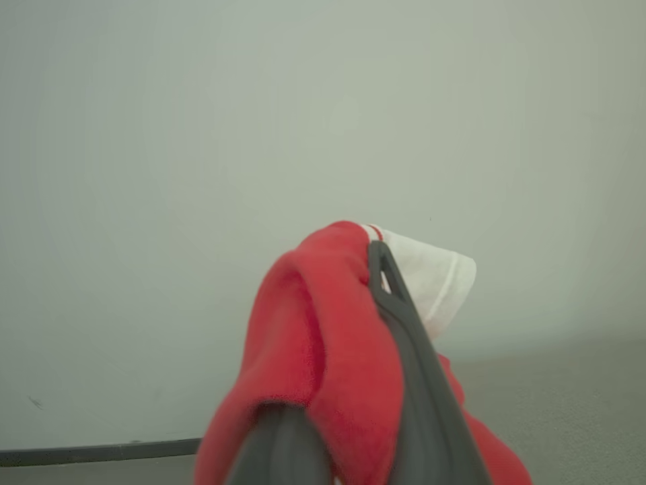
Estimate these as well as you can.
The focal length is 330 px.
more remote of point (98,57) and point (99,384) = point (99,384)
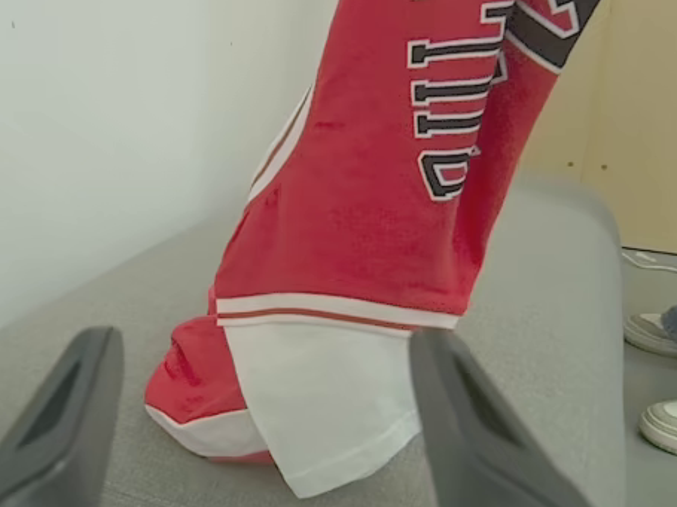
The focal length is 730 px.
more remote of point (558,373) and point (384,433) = point (558,373)
